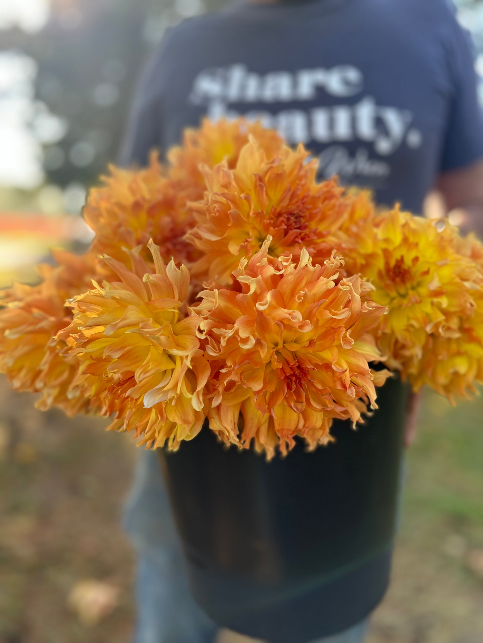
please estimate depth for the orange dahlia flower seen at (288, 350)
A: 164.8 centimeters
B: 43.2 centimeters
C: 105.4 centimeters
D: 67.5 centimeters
D
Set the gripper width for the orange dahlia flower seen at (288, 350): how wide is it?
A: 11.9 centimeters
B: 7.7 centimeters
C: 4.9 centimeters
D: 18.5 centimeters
D
